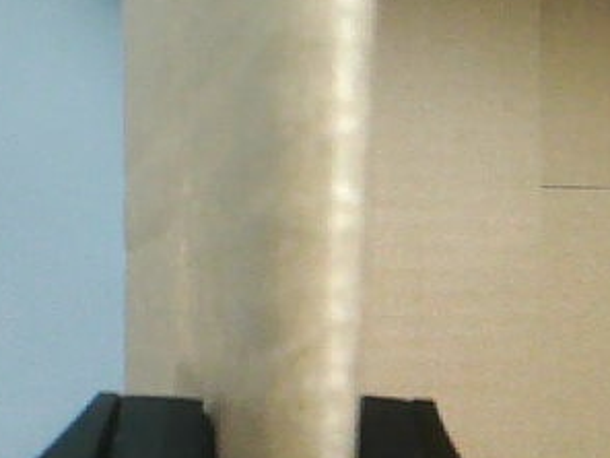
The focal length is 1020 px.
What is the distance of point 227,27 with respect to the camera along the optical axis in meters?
0.112

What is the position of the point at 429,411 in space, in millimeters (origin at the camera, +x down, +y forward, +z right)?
(20, 111, 13)

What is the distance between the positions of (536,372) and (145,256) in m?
0.203

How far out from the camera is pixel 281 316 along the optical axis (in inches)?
3.77

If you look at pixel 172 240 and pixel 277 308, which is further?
pixel 172 240

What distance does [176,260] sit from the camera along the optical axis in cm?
13.9

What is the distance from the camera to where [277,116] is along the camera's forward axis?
0.100 metres

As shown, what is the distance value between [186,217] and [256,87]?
30 mm

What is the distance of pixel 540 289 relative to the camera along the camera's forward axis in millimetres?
352

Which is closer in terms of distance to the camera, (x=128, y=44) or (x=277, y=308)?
(x=277, y=308)

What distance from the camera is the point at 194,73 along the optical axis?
12.4cm

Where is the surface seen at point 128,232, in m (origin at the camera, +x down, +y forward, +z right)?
(0.001, 0.222, -0.039)

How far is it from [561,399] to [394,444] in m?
0.262

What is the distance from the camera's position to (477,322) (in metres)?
0.337

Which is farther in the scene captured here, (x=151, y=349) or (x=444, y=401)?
(x=444, y=401)

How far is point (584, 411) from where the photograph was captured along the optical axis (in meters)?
0.352

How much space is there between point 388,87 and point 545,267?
81mm

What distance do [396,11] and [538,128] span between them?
0.221ft

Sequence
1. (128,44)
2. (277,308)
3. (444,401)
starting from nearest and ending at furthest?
(277,308), (128,44), (444,401)

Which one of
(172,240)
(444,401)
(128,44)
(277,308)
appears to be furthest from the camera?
(444,401)

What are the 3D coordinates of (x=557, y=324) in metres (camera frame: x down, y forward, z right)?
(0.032, 0.351, 0.085)

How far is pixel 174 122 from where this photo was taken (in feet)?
0.452
